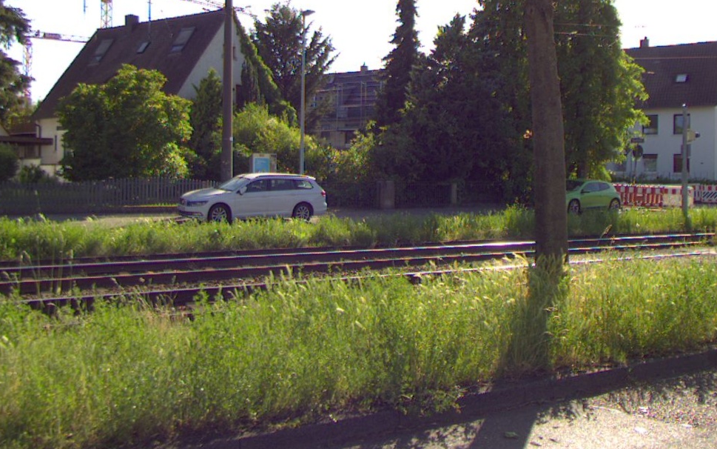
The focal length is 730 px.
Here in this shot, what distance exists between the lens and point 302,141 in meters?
30.7

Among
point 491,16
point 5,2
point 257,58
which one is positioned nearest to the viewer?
point 491,16

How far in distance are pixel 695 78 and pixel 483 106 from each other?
28551 mm

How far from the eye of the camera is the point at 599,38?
33.4 metres

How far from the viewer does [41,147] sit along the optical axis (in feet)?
135

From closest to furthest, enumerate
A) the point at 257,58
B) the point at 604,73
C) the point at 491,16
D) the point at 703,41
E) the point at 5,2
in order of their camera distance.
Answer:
the point at 604,73 < the point at 491,16 < the point at 257,58 < the point at 5,2 < the point at 703,41

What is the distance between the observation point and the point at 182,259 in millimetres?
12004

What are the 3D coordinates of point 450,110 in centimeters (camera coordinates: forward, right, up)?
(3064, 386, 462)

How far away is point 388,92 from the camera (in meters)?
42.4

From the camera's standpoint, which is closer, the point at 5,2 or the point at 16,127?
the point at 16,127

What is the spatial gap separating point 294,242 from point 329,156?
757 inches

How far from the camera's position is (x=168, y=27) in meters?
39.8

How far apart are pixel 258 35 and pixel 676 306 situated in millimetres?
44986

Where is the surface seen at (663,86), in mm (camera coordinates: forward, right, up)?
(53291, 22071, 9700)

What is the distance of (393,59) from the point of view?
42.4m

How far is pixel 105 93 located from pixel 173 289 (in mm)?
20597

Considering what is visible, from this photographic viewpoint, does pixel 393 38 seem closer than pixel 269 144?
No

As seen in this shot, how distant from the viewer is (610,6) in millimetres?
33916

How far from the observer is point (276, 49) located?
160 ft

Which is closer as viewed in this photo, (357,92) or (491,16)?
(491,16)

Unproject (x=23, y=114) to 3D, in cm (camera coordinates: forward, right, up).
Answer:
(4278, -2025, 633)

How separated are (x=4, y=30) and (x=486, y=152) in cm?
3433

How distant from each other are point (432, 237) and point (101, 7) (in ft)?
235
